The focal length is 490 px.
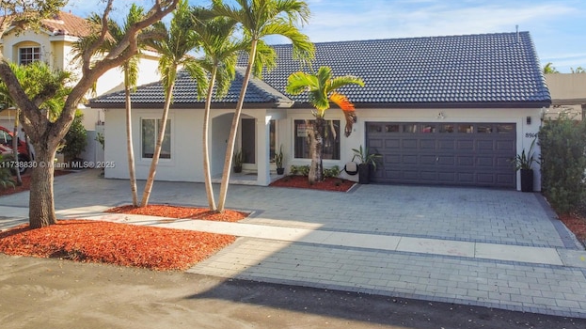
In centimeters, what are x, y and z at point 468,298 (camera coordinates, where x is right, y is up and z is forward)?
(233, -178, 651)

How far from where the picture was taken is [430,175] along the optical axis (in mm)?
16649

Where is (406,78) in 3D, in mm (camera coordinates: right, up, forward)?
(4164, 3148, 17955)

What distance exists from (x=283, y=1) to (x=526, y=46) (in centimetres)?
1252

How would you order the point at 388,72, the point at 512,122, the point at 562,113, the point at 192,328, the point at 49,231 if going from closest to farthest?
the point at 192,328
the point at 49,231
the point at 562,113
the point at 512,122
the point at 388,72

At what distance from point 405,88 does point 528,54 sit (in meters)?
5.15

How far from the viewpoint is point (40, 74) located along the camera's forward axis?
15.5 metres

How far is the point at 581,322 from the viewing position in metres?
5.71

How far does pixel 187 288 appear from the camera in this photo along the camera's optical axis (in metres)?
6.91

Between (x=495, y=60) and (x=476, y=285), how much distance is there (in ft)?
44.5

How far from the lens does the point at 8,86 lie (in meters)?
9.51

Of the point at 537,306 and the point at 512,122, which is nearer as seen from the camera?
the point at 537,306

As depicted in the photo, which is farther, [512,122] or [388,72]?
[388,72]

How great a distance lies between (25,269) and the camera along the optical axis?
7.79 metres

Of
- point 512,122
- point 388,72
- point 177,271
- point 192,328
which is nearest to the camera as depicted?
point 192,328

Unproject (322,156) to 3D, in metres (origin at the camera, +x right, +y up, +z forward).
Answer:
(1.01, 0.28, 17.06)

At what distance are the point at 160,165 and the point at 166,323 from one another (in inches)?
507

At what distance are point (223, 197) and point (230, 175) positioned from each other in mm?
6226

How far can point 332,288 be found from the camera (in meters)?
6.93

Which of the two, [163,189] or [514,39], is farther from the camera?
[514,39]

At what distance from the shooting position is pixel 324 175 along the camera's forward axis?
17.1 metres

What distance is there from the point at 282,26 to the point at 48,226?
21.2 feet

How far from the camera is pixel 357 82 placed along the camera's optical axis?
15.7 m
